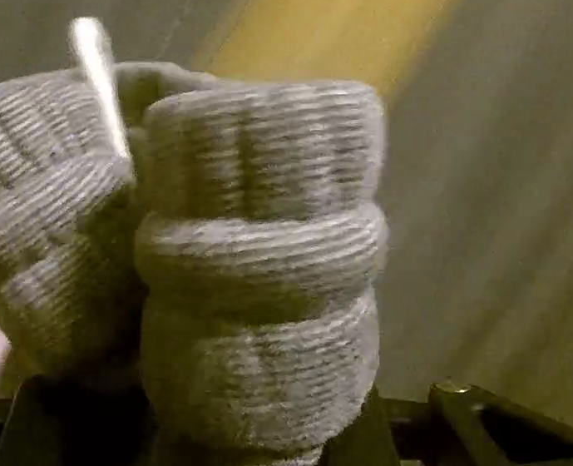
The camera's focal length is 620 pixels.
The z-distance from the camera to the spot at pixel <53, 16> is 1.06 m.
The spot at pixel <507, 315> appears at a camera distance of 1.45 m.
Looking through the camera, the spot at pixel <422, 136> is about 1.29 m away.
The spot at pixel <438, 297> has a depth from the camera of 1.42 m.
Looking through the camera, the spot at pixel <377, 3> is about 1.18 m away.
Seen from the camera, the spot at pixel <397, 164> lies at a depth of 1.31 m.
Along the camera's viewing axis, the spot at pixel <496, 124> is 1.28 m out.
